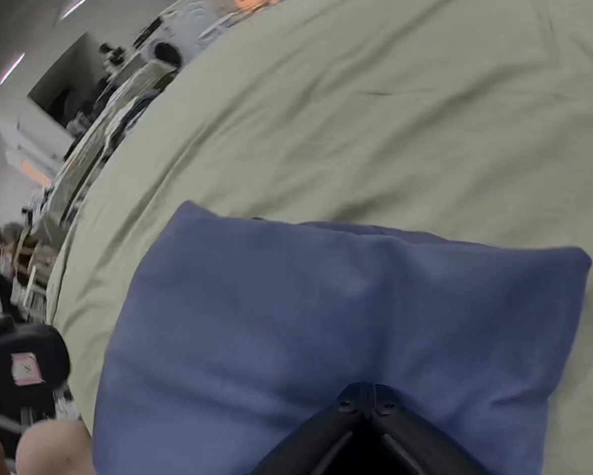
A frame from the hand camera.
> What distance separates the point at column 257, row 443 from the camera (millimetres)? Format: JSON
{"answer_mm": 108}
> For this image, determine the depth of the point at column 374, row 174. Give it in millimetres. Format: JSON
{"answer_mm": 156}
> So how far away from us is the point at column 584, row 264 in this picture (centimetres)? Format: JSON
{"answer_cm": 6.9}
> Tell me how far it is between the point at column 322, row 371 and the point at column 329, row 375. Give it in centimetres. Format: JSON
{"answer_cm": 0.3}
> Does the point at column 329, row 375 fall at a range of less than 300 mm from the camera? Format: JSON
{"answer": true}
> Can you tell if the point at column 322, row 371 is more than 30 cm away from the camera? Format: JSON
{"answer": false}
